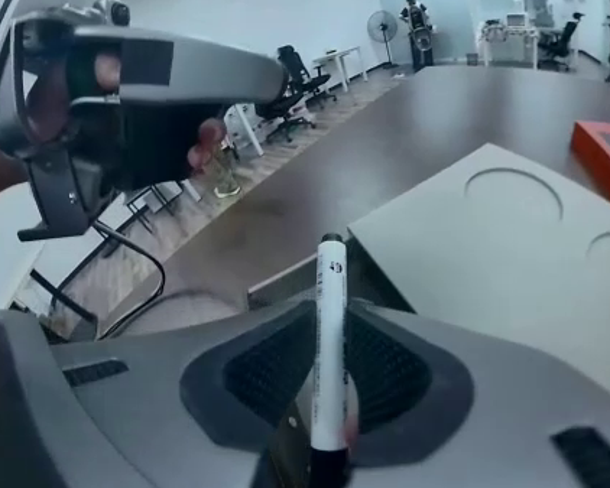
Operator: Depth to the spot at pixel (431, 152), please. Give it in meters. Tell me briefly.
Robot: Approximately 0.26 meters.
Operator: Depth to the spot at pixel (324, 201), please. Give it in meters. Tell me briefly.
Robot: Approximately 0.28 meters.
Operator: Depth to the spot at pixel (408, 172), please. Give it in meters. Tell me briefly.
Robot: Approximately 0.26 meters.
